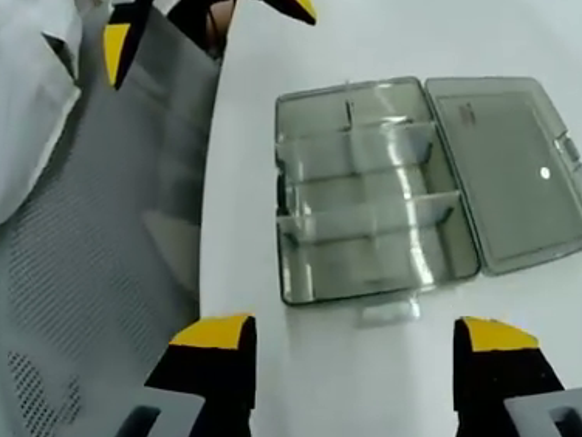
[request] Find the depth of the spot at pixel (107, 208). No need to be exact.
[reply] about 23cm
[request] depth from camera for the spot at pixel (376, 109)
No need to be exact.
[reply] about 26cm
[request] Calculate the distance from the spot at pixel (376, 109) to the spot at pixel (107, 208). No need to be exact.
[reply] about 24cm
